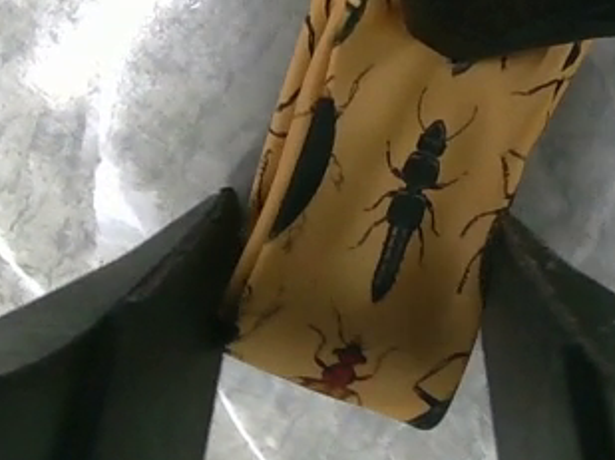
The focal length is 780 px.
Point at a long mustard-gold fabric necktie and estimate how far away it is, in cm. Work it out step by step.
Pixel: (397, 148)
Opposite edges: (282, 94), (516, 182)
Apparent size = sqrt((516 - 282)**2 + (182 - 94)**2) = 250 px
Real size ~ 4.1 cm
Distance = focal length * real size / apparent size = 780 * 4.1 / 250 = 12.8 cm
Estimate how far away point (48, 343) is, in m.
0.079
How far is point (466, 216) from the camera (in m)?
0.126
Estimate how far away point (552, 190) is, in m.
0.151
